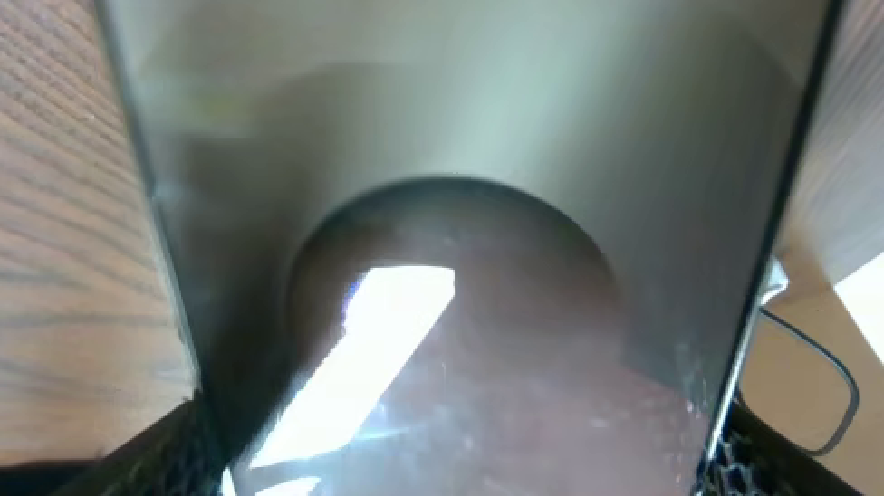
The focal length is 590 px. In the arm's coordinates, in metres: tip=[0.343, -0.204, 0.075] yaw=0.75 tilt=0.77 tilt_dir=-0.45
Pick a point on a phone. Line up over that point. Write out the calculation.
Phone: at (468, 104)
Spot straight below the gripper: (440, 440)
Offset right in the picture ≈ 0.015 m
Offset up in the picture ≈ 0.041 m
Picture right, in the arm's axes = (cos(yaw), sin(yaw)) = (cos(0.75), sin(0.75)) = (0.732, 0.682)
Picture up, in the arm's axes = (-sin(yaw), cos(yaw)) = (-0.682, 0.732)
Move = offset right × picture right + offset up × picture up = 0.015 × (0.732, 0.682) + 0.041 × (-0.682, 0.732) = (-0.017, 0.040) m
New position = tip + move = (0.343, -0.204) + (-0.017, 0.040) = (0.326, -0.164) m
Length of the move = √((-0.017)² + 0.040²) = 0.043 m
Lined up already (within 0.02 m)? 0.043 ≥ 0.02, so no
